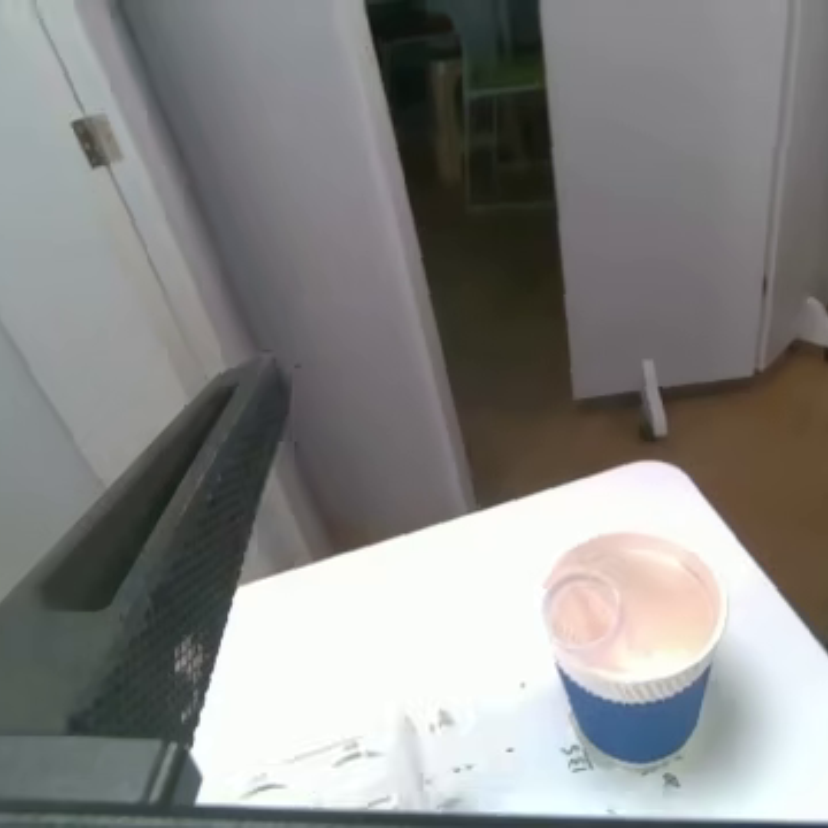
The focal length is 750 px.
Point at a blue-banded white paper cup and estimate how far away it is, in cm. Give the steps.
Position in the image: (635, 608)
Edges: (595, 748), (653, 539)
Size in the image = sqrt((653 - 595)**2 + (748 - 539)**2) = 217 px
Physical size ~ 9.5 cm
Depth = focal length * physical size / size in the image = 750 * 9.5 / 217 = 32.8 cm
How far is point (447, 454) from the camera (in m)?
1.17
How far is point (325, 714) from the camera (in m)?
0.38
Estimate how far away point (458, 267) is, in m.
2.26
